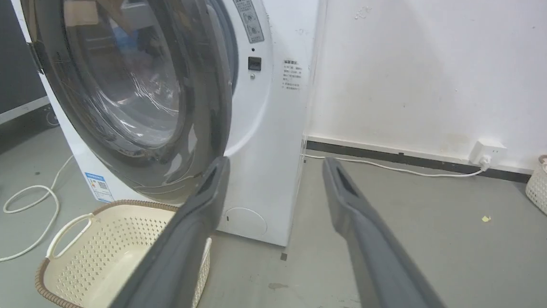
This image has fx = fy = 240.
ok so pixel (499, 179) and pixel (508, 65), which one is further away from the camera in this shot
pixel (499, 179)

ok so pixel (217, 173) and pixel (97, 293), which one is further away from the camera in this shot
pixel (97, 293)

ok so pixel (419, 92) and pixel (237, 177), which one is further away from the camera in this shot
pixel (419, 92)

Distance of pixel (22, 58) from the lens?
91.3cm

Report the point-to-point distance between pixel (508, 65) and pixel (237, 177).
94.2cm

